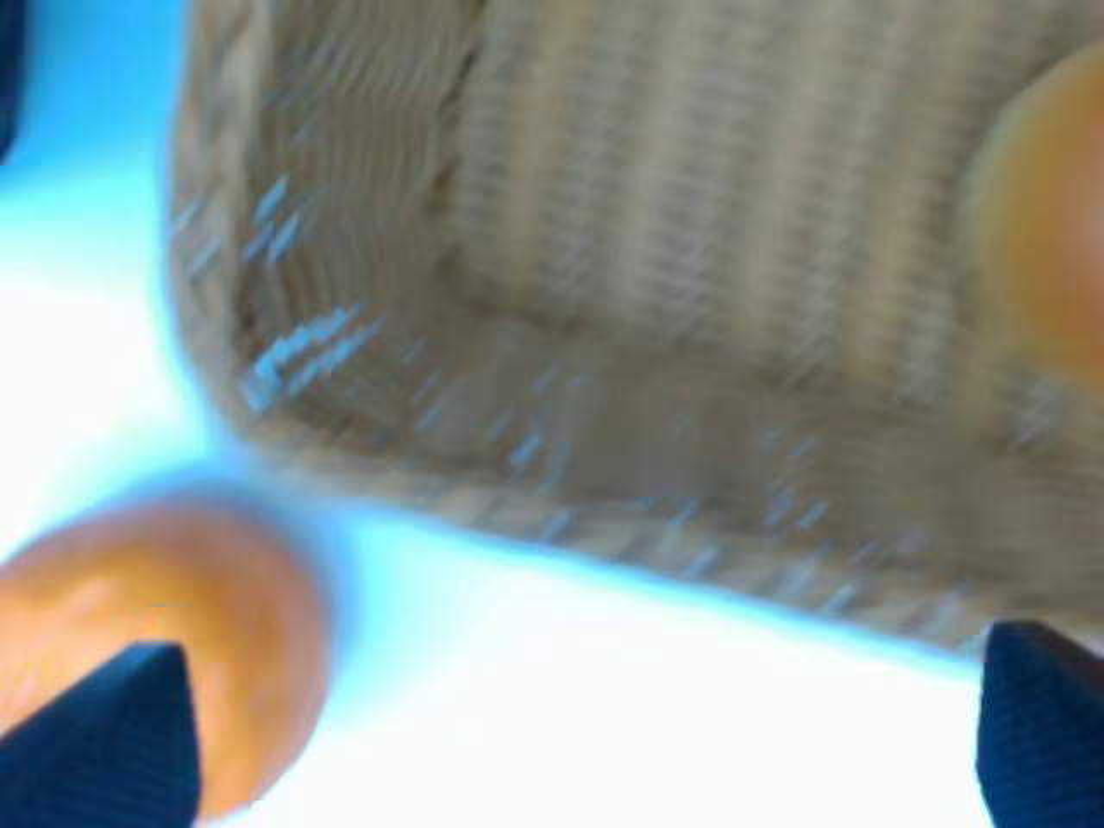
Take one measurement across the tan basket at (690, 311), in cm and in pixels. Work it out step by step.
Real size ≈ 16.4 cm
Edge pixels: (178, 326), (996, 326)
Apparent size = 996 − 178 = 818 px
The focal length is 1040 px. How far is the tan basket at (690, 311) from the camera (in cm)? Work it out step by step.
Distance from the camera = focal length × real size / apparent size = 1040 × 16.4 / 818 = 20.9 cm
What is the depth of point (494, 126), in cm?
22.1
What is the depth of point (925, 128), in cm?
21.7
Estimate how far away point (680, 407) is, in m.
0.212
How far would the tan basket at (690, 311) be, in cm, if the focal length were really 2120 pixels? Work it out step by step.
Distance from the camera = focal length × real size / apparent size = 2120 × 16.4 / 818 = 42.5 cm
